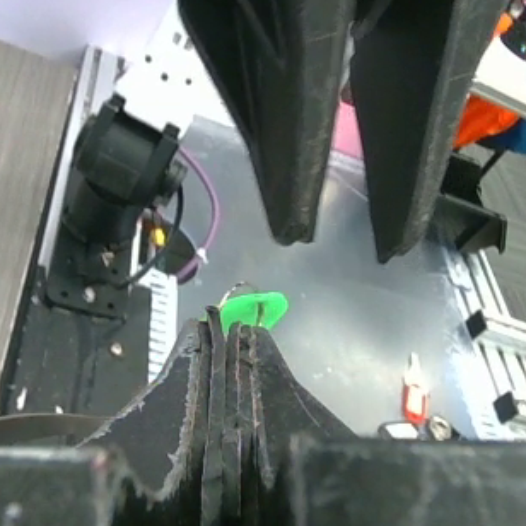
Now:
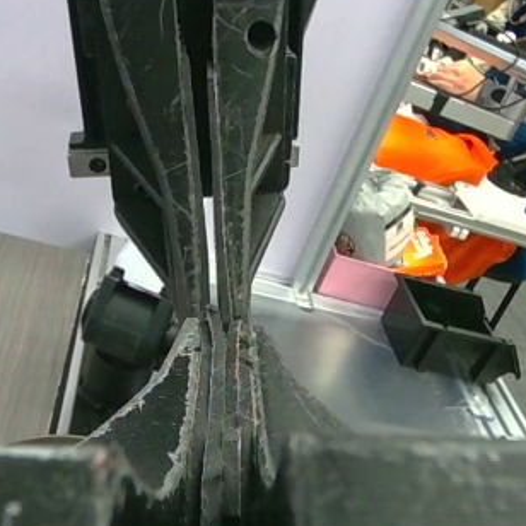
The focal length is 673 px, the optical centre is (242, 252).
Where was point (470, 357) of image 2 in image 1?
[458, 227]
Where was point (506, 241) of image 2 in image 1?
[506, 110]
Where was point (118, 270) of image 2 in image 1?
[118, 98]
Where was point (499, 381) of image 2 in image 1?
[481, 253]
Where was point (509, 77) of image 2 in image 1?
out of view
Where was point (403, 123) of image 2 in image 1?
out of view
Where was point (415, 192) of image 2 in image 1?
hidden
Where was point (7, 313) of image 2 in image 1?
out of view
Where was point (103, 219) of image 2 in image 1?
[94, 31]
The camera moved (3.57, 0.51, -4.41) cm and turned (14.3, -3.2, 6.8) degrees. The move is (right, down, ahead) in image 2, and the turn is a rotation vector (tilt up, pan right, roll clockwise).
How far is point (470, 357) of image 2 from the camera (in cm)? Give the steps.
Match in image 1: (458, 227)
Lens distortion: small
With the camera's turn undone = (458, 227) rotated by (-14.3, 3.2, -6.8) degrees = (510, 369)
Disparity in x = 510 - 470 = 40 px
Pixels from centre = 510 - 242 = 268 px
Depth = (focal length · move right - pixels from centre · move ahead) / disparity = (673 · 3.57 - 268 · (-4.41)) / 40 = (2402.61 - (-1181.88)) / 40 = 3584.49 / 40 = 89.6 cm
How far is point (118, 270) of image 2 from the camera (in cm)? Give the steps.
Match in image 1: (118, 98)
Lens distortion: small
With the camera's turn undone = (118, 98) rotated by (-14.3, 3.2, -6.8) degrees = (152, 282)
Disparity in x = 152 - 118 = 34 px
Pixels from centre = 152 - 242 = -90 px
Depth = (focal length · move right - pixels from centre · move ahead) / disparity = (673 · 3.57 - (-90) · (-4.41)) / 34 = (2402.61 - 396.9) / 34 = 2005.71 / 34 = 59.0 cm
